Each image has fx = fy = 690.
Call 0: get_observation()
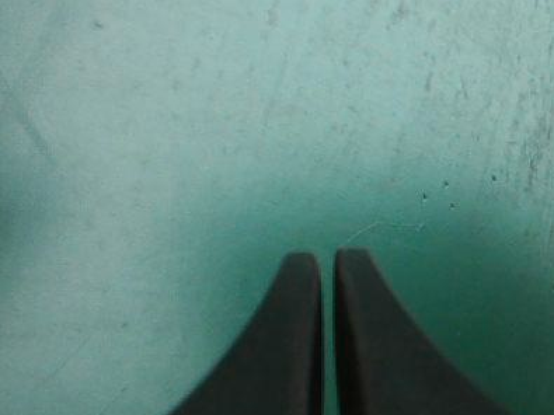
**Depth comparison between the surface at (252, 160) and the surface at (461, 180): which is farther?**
the surface at (461, 180)

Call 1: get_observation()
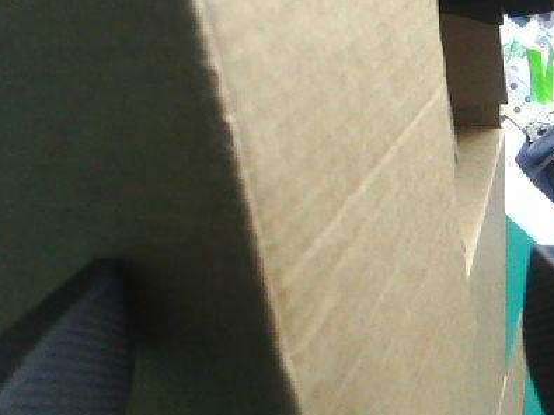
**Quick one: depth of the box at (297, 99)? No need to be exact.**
12 centimetres

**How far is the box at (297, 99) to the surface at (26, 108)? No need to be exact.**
5 centimetres

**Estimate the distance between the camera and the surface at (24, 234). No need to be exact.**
13 centimetres

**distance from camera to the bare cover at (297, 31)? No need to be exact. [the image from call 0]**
26 centimetres

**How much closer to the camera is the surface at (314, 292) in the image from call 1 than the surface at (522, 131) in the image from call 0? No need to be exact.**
21 centimetres

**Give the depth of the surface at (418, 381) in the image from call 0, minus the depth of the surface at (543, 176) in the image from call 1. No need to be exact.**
-99 centimetres

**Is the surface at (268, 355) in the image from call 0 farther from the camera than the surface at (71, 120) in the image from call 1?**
nope

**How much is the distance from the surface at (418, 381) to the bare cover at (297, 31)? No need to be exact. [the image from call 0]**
20 centimetres

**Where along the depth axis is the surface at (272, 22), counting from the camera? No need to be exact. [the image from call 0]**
26 centimetres

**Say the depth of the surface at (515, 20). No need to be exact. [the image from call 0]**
32 centimetres

